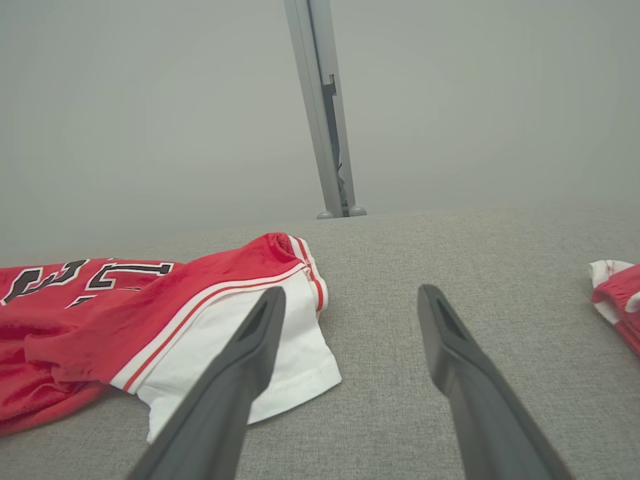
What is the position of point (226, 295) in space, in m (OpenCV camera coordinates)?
(-0.065, 0.039, 0.233)

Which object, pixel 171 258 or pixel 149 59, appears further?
pixel 149 59

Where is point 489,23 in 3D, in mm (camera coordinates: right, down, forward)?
(278, -357, 541)

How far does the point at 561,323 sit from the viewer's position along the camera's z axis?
215 mm

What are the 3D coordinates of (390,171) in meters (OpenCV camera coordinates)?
(0.148, -0.144, 0.697)

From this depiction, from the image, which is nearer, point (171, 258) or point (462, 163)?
point (171, 258)

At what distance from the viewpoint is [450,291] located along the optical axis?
0.264 meters

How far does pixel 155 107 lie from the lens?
0.687m

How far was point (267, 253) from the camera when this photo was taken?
0.290 m

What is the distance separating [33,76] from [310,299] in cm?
79.8

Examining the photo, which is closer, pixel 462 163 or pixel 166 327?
pixel 166 327

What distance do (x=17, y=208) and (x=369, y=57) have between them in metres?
0.901

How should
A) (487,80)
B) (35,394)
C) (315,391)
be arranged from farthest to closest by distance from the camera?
(487,80) > (35,394) > (315,391)

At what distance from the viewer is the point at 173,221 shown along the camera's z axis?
0.819m

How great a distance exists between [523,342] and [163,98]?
0.724 m

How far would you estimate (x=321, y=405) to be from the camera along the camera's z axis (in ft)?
0.643

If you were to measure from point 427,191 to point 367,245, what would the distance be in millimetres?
410

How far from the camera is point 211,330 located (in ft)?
0.707

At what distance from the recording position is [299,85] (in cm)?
63.2

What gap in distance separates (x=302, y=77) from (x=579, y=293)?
0.564 metres

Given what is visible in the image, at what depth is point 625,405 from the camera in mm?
160

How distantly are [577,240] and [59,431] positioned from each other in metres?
0.451

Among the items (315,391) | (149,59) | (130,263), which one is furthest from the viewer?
(149,59)
